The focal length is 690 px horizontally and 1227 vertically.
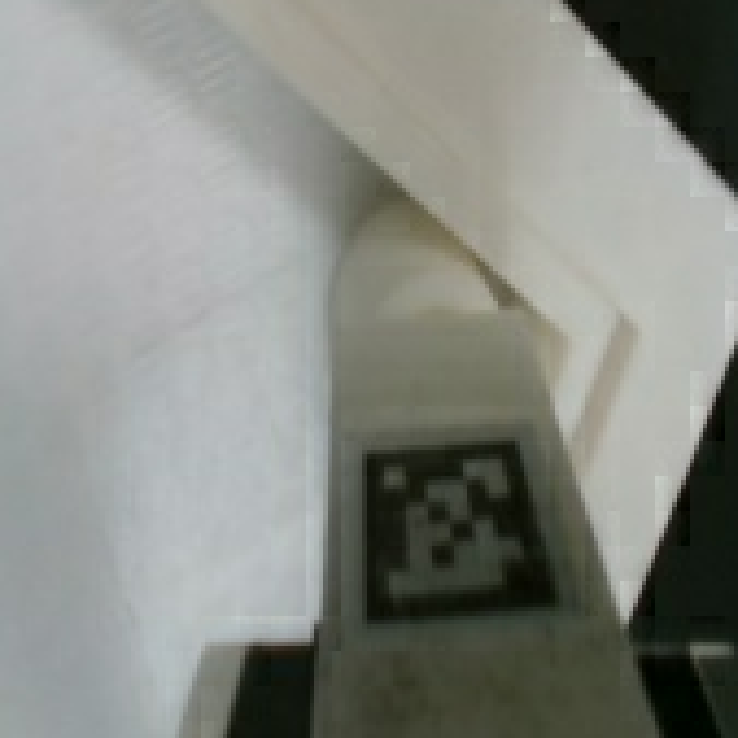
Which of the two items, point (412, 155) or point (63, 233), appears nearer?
point (412, 155)

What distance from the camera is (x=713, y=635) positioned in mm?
183

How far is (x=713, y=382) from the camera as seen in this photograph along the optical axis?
0.129 metres

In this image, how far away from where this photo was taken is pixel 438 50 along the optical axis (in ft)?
0.348

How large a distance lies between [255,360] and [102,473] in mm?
33

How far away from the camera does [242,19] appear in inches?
4.00

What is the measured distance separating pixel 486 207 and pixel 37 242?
8.3 cm

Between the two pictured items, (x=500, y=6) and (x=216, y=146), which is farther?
(x=216, y=146)

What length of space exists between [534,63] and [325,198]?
1.83 inches

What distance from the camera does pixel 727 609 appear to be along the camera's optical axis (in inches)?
7.15

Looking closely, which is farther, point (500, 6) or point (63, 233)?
point (63, 233)

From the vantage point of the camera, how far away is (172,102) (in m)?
0.130

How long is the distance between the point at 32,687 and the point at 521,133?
4.77 inches

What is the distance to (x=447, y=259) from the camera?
10.4 cm

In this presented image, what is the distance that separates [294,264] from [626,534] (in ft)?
0.238

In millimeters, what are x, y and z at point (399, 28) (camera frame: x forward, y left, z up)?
(104, -5, 29)

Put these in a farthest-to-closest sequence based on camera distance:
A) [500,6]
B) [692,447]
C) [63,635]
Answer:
[63,635] > [692,447] > [500,6]

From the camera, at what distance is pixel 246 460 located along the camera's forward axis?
0.149m

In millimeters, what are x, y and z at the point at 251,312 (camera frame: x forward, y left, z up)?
(141, 24, 7)

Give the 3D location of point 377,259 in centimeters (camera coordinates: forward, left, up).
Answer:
(10.5, -0.1, 0.9)

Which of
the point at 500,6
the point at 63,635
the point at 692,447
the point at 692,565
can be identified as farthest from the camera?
the point at 692,565

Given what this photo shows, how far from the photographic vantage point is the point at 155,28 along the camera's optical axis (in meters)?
0.126

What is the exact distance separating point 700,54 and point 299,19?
3.62 inches
